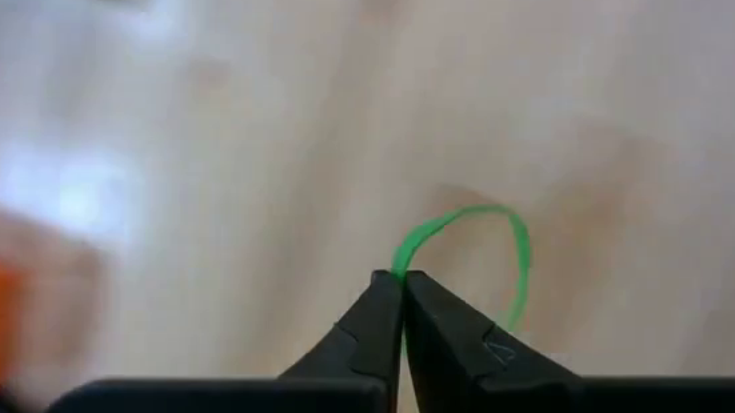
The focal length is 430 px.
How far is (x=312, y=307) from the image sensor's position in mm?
235

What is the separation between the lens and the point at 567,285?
197 millimetres

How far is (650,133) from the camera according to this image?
0.18 metres

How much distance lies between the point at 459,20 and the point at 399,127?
5.6 cm

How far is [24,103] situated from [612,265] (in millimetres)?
366

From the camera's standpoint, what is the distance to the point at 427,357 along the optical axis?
0.08 m

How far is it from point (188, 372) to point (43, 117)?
194mm

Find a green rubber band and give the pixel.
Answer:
(474,257)

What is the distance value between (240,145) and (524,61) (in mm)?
152

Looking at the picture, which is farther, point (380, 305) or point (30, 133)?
point (30, 133)

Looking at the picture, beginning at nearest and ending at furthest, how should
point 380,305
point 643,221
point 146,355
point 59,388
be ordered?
point 380,305 → point 643,221 → point 146,355 → point 59,388

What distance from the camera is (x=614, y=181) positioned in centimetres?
18.9

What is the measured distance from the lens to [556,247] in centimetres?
19.7

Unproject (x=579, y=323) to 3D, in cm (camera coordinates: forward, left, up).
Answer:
(19.6, -9.7, -5.3)

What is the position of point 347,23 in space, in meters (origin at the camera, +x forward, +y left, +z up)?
(0.219, 0.010, 0.092)

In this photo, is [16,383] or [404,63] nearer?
[404,63]

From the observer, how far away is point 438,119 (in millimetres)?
209

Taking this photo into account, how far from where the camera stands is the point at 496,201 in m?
0.20
